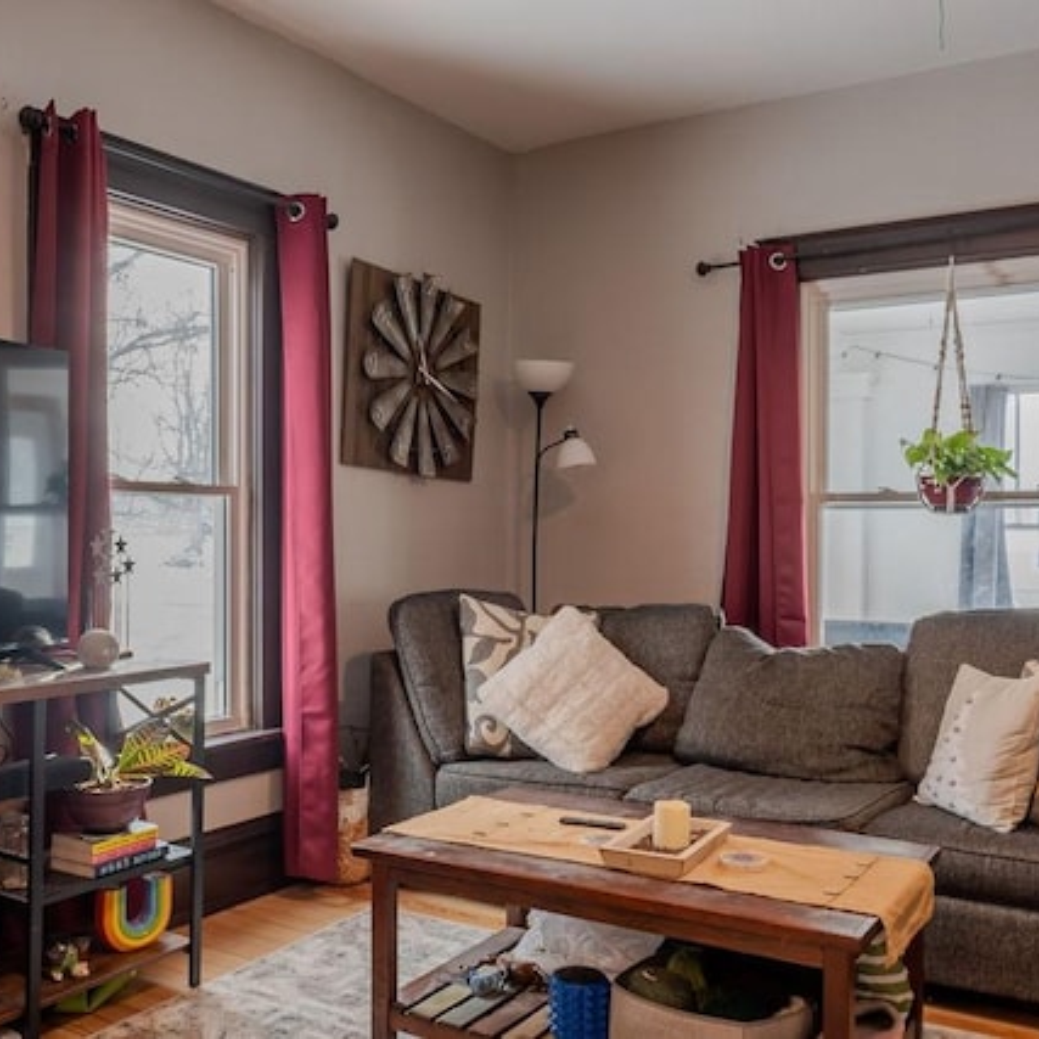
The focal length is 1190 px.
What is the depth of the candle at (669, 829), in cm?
235.2
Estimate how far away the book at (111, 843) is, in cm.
281.1
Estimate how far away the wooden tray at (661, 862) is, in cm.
230.0
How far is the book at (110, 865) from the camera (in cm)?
280.7
